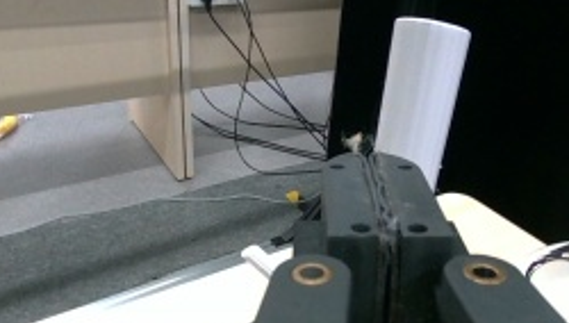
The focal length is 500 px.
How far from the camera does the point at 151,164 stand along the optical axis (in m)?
1.84

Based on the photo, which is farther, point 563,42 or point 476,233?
point 563,42

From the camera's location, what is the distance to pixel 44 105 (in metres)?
1.37

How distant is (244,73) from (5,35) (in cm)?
64.8

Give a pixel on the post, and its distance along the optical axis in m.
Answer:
(424, 92), 0.122 m

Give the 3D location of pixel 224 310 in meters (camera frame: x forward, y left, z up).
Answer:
(0.384, 0.045, -0.114)

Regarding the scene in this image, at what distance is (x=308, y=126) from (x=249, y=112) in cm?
26.7

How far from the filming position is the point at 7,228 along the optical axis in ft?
4.87

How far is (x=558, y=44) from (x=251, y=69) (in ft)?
3.09

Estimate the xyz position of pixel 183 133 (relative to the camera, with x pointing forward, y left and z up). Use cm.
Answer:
(164.5, 32.5, 9.3)

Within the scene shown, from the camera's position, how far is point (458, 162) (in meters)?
1.17

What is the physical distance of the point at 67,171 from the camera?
5.809 feet

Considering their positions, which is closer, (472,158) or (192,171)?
(472,158)

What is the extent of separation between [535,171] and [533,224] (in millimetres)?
116

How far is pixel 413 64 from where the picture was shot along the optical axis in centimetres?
12.1

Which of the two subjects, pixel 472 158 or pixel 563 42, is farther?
pixel 472 158

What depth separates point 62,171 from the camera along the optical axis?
177.0cm

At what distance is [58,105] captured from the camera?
1386mm
